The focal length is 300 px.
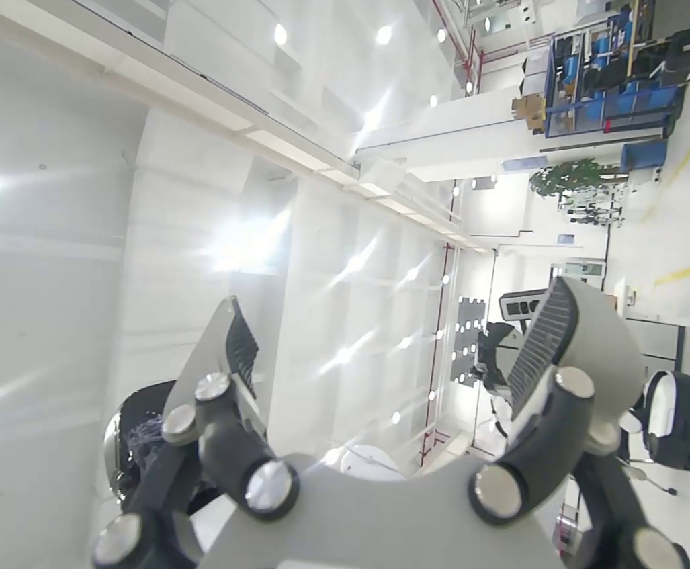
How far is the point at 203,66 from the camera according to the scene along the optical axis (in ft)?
14.924

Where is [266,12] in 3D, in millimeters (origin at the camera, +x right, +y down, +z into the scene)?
(-1177, -4259, 4788)

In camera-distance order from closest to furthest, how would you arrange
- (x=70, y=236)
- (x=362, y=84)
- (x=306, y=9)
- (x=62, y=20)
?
(x=62, y=20), (x=70, y=236), (x=306, y=9), (x=362, y=84)

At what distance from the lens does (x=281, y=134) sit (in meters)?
5.105

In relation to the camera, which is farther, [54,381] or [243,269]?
[243,269]

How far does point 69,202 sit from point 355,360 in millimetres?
5386

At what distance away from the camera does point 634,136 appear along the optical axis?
3.570 metres

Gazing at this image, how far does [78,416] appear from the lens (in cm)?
467.3

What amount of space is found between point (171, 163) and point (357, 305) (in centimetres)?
430.8

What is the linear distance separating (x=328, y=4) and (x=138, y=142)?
3.734 meters

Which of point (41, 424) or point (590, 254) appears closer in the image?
point (41, 424)

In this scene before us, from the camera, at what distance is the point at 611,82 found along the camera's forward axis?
3053 millimetres

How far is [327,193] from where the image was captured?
6382mm

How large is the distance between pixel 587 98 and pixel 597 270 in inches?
159.06

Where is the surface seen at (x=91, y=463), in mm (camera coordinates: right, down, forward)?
(-3502, 2518, 4876)

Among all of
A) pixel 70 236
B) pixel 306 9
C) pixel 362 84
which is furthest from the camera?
pixel 362 84

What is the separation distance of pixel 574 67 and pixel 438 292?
238.57 inches

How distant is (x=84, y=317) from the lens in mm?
4517

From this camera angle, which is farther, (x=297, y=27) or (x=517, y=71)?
(x=517, y=71)

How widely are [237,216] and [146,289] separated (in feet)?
5.834

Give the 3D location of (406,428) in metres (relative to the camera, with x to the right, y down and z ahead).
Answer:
(1.747, 3.917, 8.048)

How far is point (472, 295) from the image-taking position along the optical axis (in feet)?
27.681

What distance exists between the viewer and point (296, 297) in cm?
613.1
